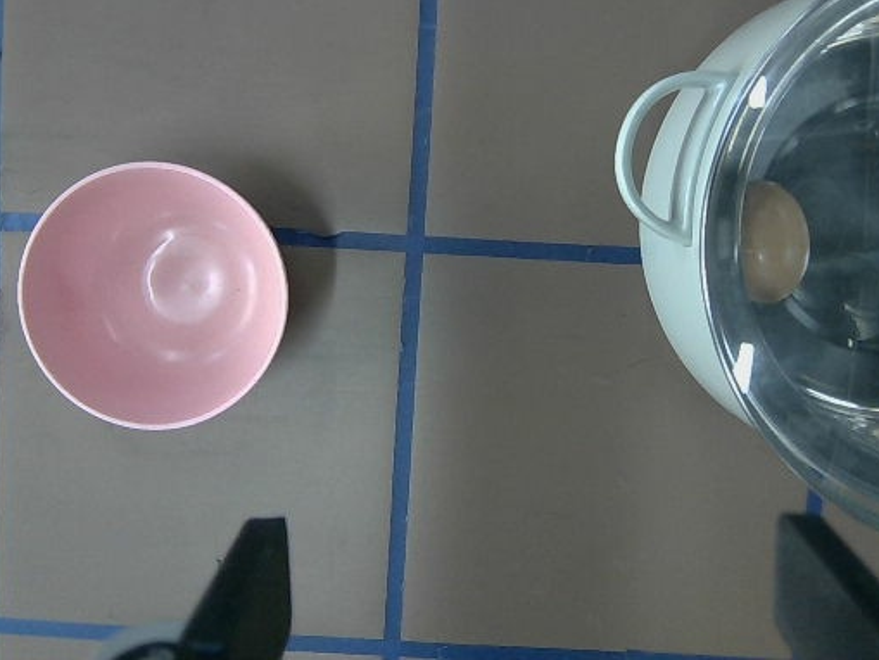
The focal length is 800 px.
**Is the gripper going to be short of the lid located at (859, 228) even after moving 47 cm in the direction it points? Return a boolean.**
False

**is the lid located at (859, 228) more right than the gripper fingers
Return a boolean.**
True

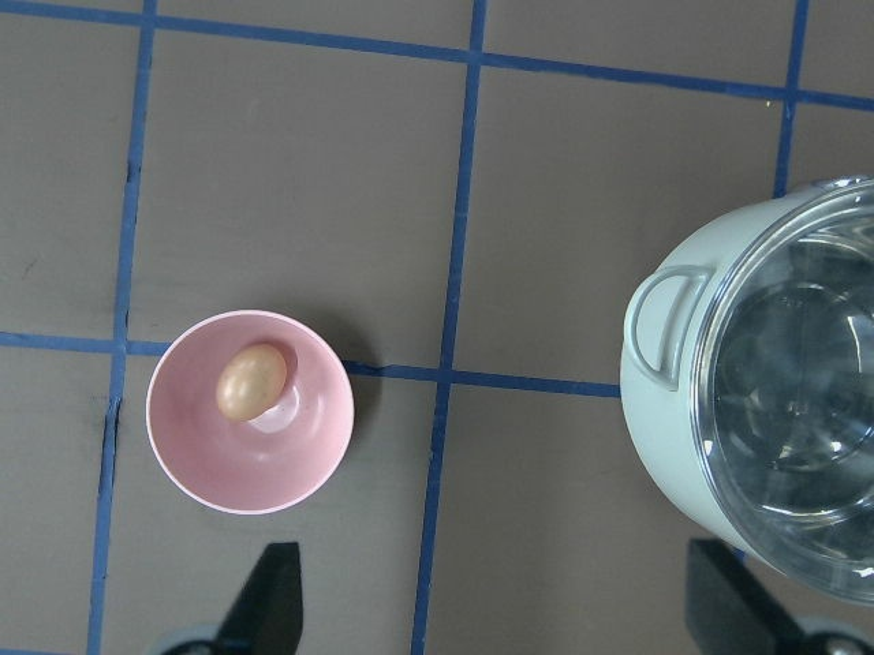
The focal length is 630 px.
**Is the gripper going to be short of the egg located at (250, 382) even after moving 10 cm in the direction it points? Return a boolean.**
True

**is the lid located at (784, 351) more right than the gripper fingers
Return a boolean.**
True

